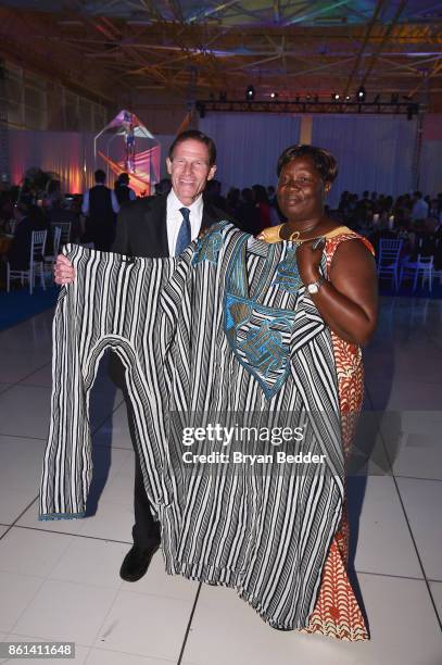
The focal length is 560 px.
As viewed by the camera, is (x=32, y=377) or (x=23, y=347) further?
(x=23, y=347)

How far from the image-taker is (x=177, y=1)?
408 inches

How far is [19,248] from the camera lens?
7.16 m

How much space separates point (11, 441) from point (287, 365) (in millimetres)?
2087

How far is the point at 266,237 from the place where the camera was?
1.81m

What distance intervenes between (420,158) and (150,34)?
8.70 meters

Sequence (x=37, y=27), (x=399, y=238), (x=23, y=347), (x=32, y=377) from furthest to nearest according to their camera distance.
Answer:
1. (x=37, y=27)
2. (x=399, y=238)
3. (x=23, y=347)
4. (x=32, y=377)

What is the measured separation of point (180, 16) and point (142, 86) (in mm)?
9558

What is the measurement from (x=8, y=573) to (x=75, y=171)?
604 inches

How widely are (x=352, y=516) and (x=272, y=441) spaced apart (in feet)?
3.50

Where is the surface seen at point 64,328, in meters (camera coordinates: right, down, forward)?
(-0.46, -0.01, 1.67)

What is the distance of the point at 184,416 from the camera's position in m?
1.67

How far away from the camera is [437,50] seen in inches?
542

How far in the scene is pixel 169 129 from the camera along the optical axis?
70.1 feet

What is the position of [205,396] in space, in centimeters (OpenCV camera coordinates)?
(-4, 18, 163)

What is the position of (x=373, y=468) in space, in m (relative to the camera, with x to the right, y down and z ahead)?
(0.79, 0.71, 2.92)

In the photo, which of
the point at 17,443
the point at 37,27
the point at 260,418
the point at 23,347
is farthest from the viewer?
the point at 37,27

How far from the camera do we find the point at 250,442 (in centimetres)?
164

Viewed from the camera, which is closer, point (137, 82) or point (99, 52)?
point (99, 52)

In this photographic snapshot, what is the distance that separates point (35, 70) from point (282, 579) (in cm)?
1536

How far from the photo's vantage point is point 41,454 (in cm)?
292

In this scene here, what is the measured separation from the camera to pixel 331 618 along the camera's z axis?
1716mm
